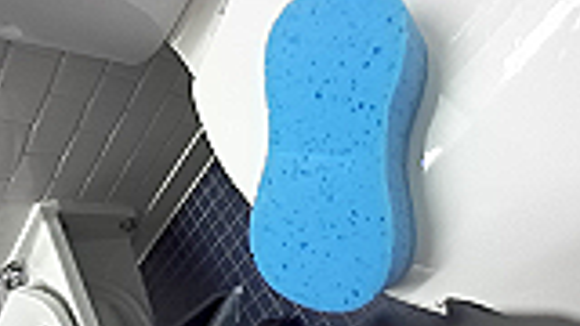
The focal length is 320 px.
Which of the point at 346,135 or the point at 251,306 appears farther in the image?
the point at 251,306

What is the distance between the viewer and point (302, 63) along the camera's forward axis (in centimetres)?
23.7

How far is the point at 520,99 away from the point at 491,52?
0.039 meters

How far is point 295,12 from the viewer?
0.794ft

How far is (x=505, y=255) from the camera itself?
0.696 ft

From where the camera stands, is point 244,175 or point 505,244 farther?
point 244,175

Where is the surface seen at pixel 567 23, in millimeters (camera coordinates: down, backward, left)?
(-89, -203, -176)

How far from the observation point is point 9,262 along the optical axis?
83.2cm

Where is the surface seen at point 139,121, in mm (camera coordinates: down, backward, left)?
(-107, -807, 387)

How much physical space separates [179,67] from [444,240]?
0.717 m

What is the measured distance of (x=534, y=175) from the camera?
206 millimetres

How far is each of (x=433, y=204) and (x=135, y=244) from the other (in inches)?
46.25

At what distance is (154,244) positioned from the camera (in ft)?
3.985

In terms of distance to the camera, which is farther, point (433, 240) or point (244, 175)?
point (244, 175)

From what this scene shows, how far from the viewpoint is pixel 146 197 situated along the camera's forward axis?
40.64 inches

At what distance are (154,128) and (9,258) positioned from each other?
21.19 inches

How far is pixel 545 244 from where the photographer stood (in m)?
0.201
